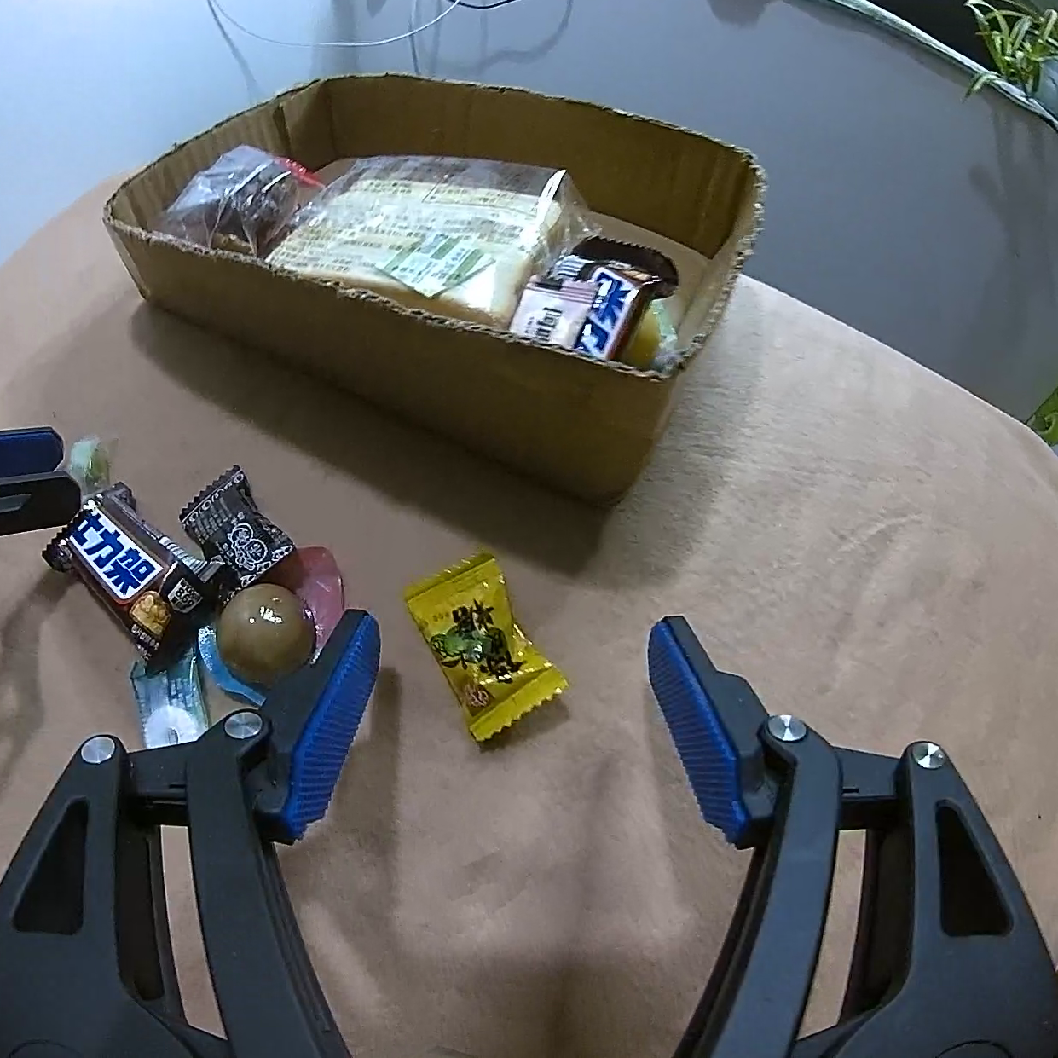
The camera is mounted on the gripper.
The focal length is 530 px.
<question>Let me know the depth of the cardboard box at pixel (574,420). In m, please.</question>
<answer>0.126 meters</answer>
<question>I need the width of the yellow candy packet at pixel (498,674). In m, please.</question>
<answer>0.023 meters</answer>
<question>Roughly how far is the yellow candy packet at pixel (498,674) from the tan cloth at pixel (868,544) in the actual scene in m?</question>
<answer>0.139 meters</answer>
